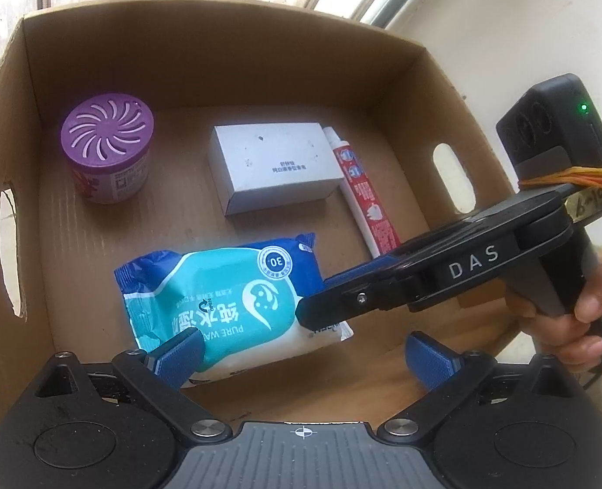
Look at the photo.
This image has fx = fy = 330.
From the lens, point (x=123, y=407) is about 61 mm away.
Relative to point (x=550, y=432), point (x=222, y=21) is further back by 144 mm.
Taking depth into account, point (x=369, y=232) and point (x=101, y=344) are 249 mm apart.
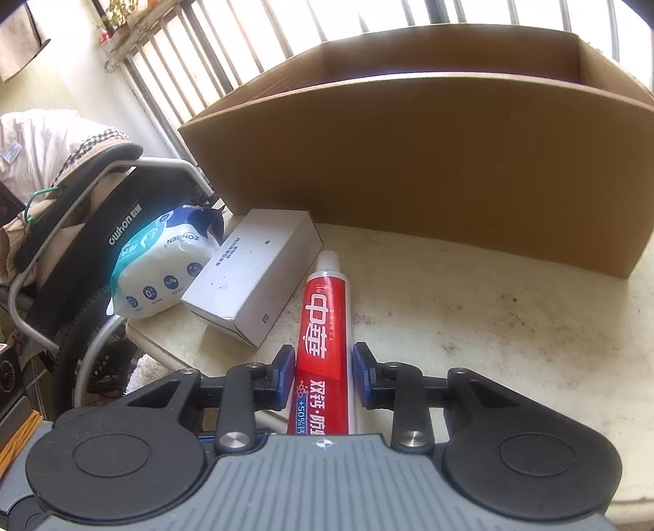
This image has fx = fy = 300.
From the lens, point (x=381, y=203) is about 199 mm away.
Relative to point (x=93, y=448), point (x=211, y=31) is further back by 649 mm.
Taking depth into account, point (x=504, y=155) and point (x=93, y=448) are 188 mm apart.
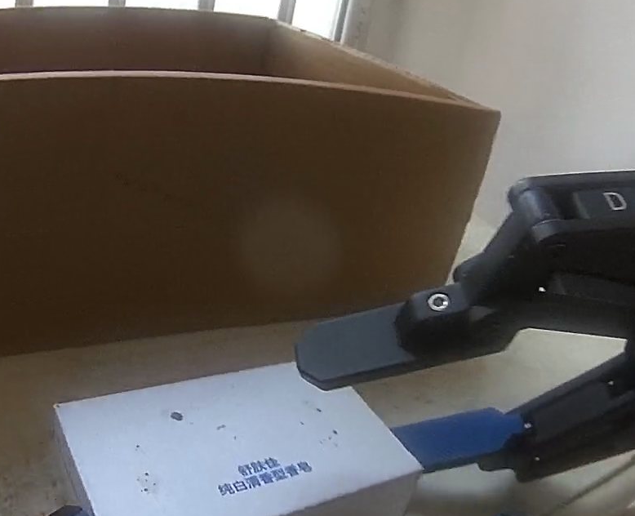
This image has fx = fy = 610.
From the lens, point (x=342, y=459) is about 158 mm away.
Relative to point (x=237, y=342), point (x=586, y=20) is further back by 365 mm.
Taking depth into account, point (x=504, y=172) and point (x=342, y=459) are 695 mm apart.
